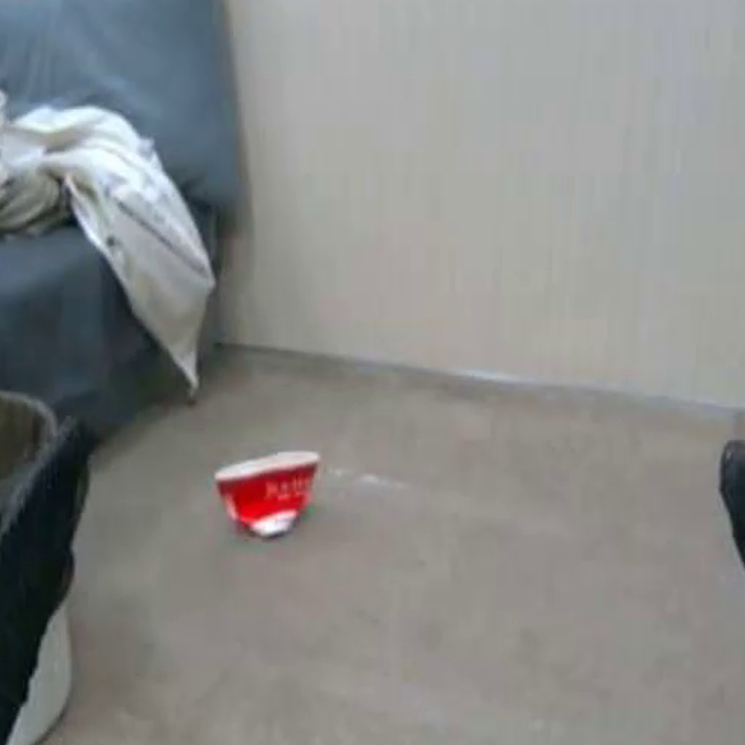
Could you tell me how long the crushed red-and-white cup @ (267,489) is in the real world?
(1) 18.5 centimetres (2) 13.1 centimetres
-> (2)
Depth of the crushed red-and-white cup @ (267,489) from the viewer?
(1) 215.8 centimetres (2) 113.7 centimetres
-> (2)
